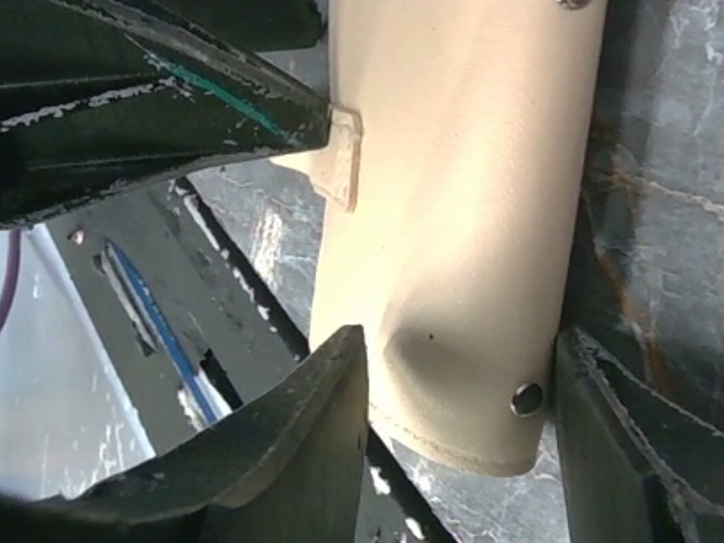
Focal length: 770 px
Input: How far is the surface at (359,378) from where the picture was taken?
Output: 11.7cm
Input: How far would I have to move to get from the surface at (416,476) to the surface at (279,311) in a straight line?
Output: 7.8cm
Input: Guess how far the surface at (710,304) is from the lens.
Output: 12.3cm
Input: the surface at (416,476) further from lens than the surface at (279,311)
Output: no
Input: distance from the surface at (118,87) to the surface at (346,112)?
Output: 4.6cm
